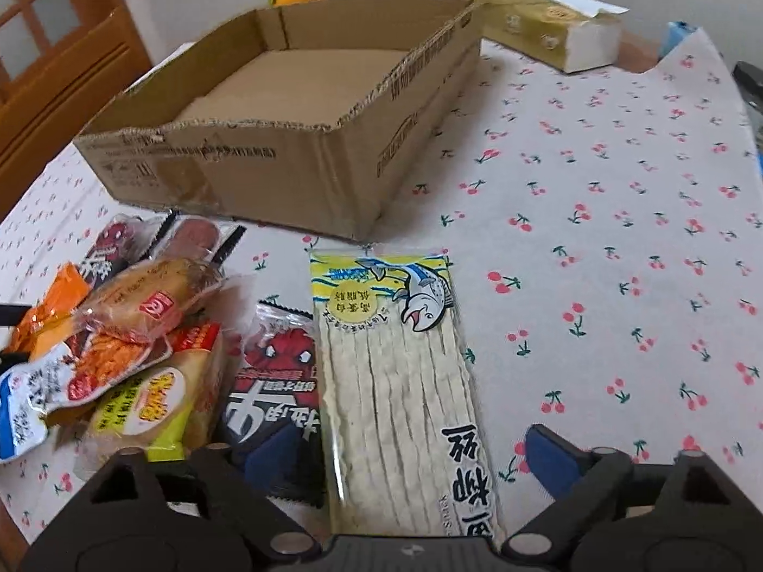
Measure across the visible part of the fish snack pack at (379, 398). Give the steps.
Real size ~ 6.3 cm
Opposite edges: (321, 404), (470, 390)
Size in the image = sqrt((470 - 321)**2 + (404 - 390)**2) = 150 px
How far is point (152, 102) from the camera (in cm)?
26.3
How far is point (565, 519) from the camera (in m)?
0.06
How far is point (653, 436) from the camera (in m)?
0.16
